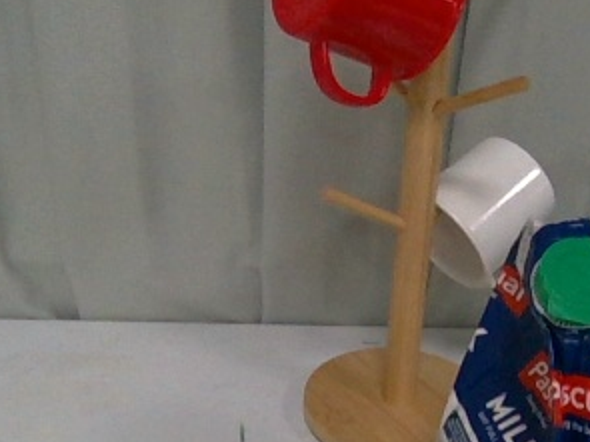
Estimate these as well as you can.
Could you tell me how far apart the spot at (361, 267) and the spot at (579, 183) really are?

Approx. 6.5in

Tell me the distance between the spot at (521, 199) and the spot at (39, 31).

Approx. 12.2in

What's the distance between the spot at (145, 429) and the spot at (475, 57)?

Approx. 12.6in

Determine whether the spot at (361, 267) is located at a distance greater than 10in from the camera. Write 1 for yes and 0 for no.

1

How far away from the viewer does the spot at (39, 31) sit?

Approx. 20.1in

